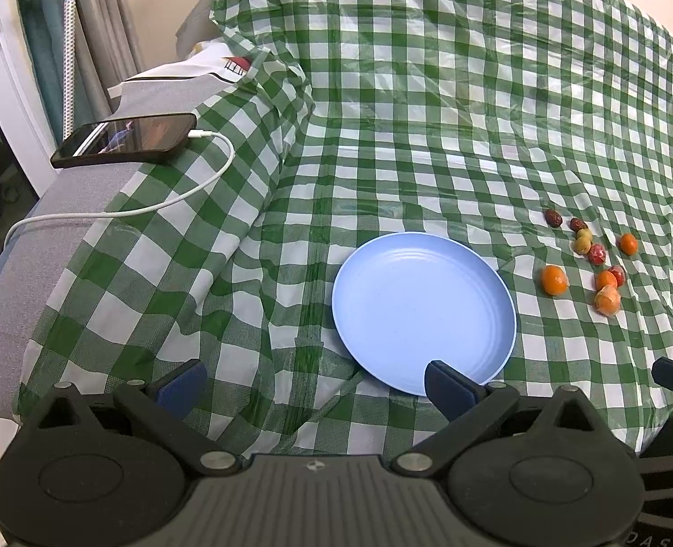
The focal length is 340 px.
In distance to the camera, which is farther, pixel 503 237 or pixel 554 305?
pixel 503 237

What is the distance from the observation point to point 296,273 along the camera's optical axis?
1.248 ft

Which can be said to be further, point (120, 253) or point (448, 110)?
point (448, 110)

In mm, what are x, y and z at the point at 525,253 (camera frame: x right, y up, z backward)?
(259, 29, -405)

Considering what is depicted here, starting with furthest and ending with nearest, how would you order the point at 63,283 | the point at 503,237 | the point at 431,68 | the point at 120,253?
1. the point at 431,68
2. the point at 503,237
3. the point at 120,253
4. the point at 63,283

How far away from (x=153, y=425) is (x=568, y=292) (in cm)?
47.1

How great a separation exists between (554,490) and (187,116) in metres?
0.382

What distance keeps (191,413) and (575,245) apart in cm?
53.3

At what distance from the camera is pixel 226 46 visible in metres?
0.446

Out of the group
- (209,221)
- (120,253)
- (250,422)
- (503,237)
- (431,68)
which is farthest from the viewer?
(431,68)

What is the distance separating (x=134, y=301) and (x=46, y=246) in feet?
0.307

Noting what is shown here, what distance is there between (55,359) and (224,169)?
0.253 meters

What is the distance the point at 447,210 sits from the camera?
1.507 ft

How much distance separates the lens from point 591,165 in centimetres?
52.3

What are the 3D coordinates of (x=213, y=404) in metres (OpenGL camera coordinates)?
(-0.091, -0.097, -0.223)

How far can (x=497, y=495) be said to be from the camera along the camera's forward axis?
45 millimetres

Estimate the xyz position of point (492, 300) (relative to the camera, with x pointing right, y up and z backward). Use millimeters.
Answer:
(179, -30, -352)

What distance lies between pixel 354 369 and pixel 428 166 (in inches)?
14.46

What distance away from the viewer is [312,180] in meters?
0.483

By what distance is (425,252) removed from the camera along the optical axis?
393mm

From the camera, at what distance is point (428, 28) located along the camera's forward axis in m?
0.484

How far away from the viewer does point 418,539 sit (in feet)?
0.125
